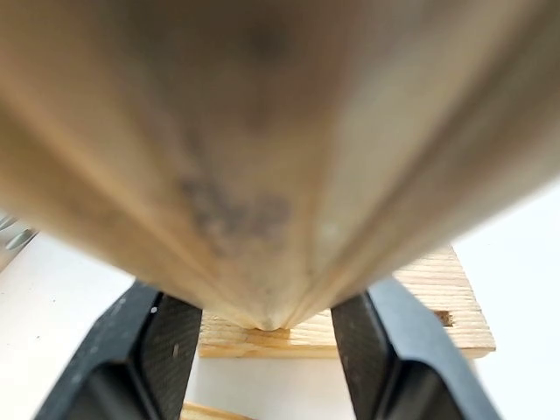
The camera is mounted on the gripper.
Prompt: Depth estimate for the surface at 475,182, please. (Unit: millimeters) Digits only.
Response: 38

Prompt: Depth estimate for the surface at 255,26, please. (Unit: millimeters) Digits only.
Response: 26

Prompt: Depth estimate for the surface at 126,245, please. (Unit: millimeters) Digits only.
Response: 47

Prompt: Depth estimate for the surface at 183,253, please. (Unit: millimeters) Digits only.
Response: 52

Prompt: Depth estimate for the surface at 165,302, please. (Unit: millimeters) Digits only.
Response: 66

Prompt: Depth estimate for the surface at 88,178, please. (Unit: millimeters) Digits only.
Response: 37

